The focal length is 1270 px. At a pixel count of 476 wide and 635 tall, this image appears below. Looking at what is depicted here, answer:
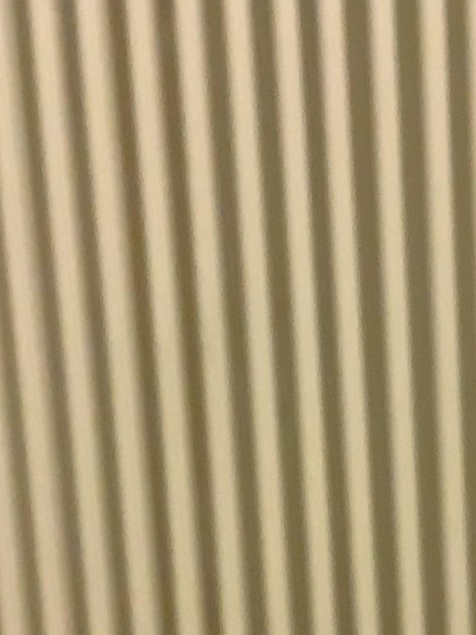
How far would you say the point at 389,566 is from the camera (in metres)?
1.27

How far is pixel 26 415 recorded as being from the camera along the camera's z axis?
133cm

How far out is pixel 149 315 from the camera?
1.31 meters

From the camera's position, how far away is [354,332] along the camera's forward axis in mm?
1309

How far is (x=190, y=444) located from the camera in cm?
133

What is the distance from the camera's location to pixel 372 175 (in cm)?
127

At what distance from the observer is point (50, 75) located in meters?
1.29

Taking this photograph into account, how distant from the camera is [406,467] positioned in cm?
125

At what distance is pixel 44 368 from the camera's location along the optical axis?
1.35 meters

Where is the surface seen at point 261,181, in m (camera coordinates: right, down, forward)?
(0.02, -0.13, 1.24)

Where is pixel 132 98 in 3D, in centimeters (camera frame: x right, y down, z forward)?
(-10, -21, 127)
